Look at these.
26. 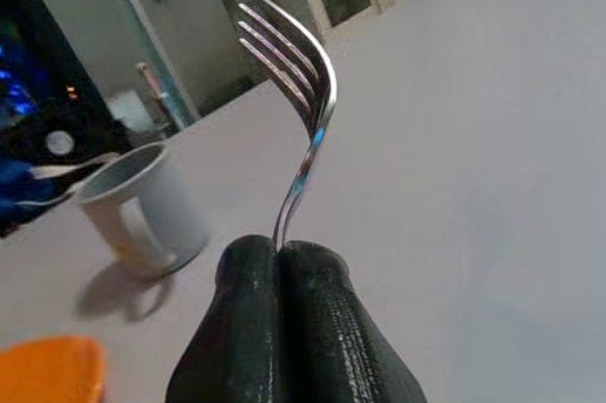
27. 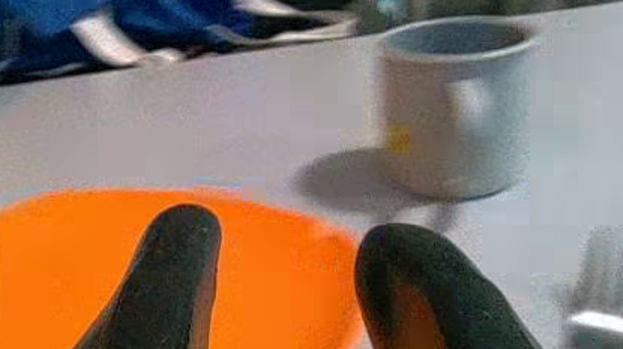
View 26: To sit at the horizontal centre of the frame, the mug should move right.
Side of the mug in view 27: right.
